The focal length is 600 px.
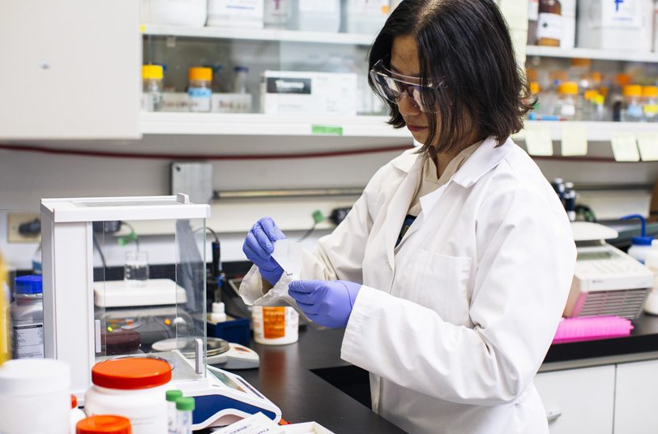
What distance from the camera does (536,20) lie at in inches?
81.4

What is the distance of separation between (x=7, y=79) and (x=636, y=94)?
213cm

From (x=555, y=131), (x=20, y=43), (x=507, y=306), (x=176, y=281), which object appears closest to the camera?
(x=20, y=43)

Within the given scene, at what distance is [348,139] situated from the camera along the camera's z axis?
7.12 feet

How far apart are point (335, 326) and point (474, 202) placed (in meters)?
0.34

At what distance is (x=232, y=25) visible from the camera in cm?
176

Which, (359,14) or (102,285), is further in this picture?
(359,14)

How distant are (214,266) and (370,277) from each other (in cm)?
64

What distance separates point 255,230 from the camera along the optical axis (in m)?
1.28

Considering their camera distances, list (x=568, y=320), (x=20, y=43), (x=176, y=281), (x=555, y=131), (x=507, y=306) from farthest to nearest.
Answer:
(x=555, y=131)
(x=568, y=320)
(x=176, y=281)
(x=507, y=306)
(x=20, y=43)

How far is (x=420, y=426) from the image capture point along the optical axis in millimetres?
1139

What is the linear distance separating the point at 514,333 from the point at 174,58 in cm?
129

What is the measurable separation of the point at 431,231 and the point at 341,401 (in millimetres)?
375

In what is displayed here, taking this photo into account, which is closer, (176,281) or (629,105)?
(176,281)

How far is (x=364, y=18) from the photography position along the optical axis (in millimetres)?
1892

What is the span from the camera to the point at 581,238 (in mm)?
1866

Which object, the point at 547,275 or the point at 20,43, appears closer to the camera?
the point at 20,43

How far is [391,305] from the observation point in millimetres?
1016

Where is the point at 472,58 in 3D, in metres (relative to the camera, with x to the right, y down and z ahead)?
(0.25, -0.28, 1.05)

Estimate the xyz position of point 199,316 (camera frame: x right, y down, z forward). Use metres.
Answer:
(-0.23, 0.18, 1.06)

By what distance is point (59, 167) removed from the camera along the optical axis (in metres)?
1.87

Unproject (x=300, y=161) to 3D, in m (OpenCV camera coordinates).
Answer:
(-0.10, -0.20, 2.13)

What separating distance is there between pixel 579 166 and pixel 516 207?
164 cm
